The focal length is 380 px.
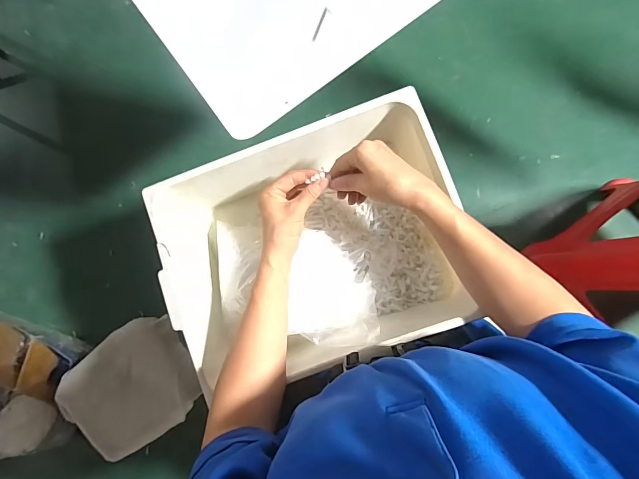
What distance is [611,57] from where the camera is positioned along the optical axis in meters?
0.967

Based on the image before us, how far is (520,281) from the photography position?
1.199 ft

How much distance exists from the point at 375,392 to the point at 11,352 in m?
1.098

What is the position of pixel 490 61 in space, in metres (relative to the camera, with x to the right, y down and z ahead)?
(0.463, -0.482, 1.022)

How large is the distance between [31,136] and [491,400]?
147.9cm

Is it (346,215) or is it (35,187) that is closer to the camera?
(346,215)

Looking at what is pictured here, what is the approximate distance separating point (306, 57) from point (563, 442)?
1.308 ft

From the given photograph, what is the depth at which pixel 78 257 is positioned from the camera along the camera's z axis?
3.574 feet

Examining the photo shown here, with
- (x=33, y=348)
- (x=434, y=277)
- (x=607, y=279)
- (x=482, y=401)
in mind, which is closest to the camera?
(x=482, y=401)

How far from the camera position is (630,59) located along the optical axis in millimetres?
965

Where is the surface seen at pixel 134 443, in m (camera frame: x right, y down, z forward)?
(-0.425, 0.469, 0.866)

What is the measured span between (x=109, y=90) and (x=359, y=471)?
115.3 cm

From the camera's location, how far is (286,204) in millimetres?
465

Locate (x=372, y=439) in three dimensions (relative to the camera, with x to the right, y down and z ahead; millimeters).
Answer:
(36, 136, 256)

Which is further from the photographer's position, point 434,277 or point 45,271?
point 45,271

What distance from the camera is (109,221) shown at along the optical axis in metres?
1.081

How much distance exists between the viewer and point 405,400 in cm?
28.1

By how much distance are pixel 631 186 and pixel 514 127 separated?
0.991ft

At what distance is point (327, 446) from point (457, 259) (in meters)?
0.229

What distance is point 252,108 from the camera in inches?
15.64

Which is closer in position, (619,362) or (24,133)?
(619,362)

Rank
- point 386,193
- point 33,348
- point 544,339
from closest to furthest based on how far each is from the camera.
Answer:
point 544,339, point 386,193, point 33,348

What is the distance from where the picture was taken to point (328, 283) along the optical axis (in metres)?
0.528
